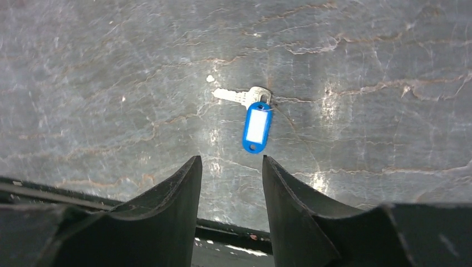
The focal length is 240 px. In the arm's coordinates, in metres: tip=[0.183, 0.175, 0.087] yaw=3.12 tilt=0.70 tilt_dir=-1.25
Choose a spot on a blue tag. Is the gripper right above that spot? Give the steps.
Blue tag: at (257, 116)
Going straight down, the gripper lands at: (254, 134)
Error right in the picture ≈ 0.003 m
Error up in the picture ≈ 0.017 m
Picture right, in the arm's axes = (cos(yaw), sin(yaw)) = (cos(3.12), sin(3.12)) = (-1.000, 0.022)
Picture up, in the arm's axes = (-sin(yaw), cos(yaw)) = (-0.022, -1.000)
Move = error right × picture right + error up × picture up = 0.003 × (-1.000, 0.022) + 0.017 × (-0.022, -1.000) = (-0.003, -0.017) m
Target = tip + move = (0.183, 0.175) + (-0.003, -0.017) = (0.180, 0.158) m
Length of the move = √((-0.003)² + (-0.017)²) = 0.017 m
Lined up (within 0.02 m)? 0.017 < 0.02, so yes
